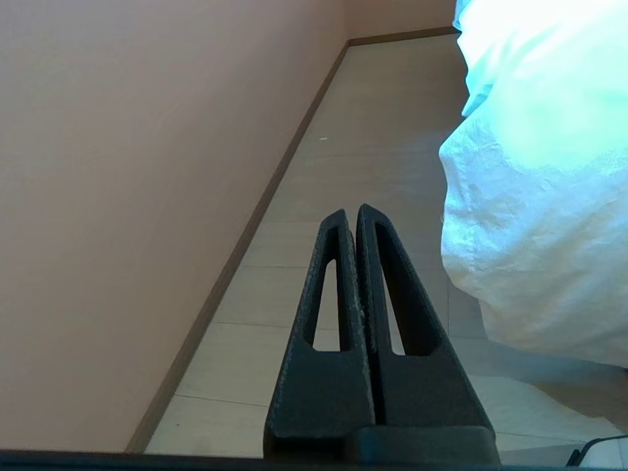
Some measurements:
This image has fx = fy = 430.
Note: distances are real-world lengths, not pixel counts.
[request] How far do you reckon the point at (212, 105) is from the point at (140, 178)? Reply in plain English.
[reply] The direct distance between the point at (212, 105) and the point at (140, 178) works out to 379 millimeters.
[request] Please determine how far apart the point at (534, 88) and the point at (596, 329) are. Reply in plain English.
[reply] The real-world distance between the point at (534, 88) and the point at (596, 329) is approximately 317 millimeters.
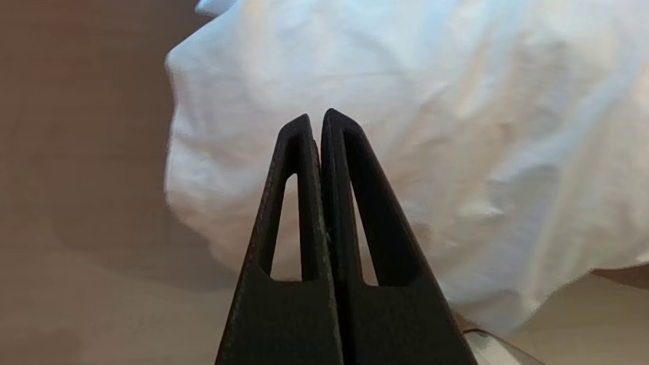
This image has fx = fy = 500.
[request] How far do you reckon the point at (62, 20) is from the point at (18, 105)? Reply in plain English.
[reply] The direct distance between the point at (62, 20) and the point at (18, 105) works out to 304 millimeters.
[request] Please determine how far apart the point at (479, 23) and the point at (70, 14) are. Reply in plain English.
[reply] The real-world distance between the point at (479, 23) and the point at (70, 14) is approximately 1076 millimeters.
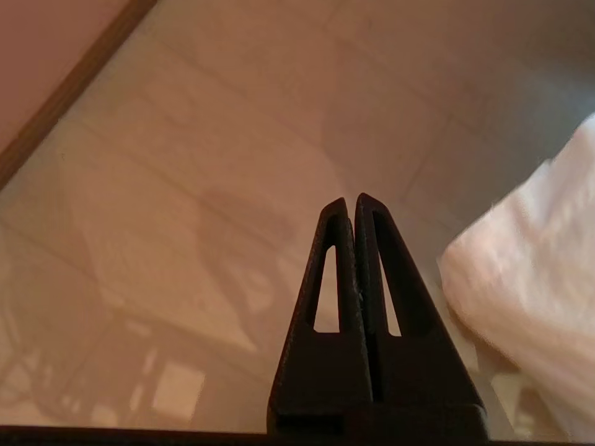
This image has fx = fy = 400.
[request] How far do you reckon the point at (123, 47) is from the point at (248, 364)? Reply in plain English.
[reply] The direct distance between the point at (123, 47) and the point at (248, 364) works out to 595 millimeters.
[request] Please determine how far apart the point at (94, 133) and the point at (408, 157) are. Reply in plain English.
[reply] The real-world distance between the point at (94, 133) and the point at (408, 157) is approximately 557 millimeters.
